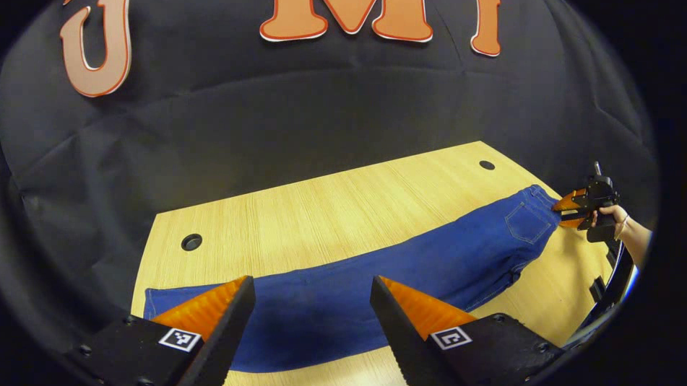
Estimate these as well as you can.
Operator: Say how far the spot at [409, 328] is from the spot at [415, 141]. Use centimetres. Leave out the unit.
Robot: 62.6
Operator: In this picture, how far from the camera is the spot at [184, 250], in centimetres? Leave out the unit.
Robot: 39.5
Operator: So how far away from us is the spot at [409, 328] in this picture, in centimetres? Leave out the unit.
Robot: 8.8
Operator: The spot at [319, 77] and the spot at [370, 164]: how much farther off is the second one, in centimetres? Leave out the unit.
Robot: 23.4
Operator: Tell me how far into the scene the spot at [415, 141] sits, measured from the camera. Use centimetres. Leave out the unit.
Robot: 63.8
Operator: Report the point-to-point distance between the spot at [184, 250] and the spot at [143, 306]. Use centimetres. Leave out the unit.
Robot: 17.7
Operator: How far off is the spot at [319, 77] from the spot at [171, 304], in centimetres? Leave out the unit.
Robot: 56.5
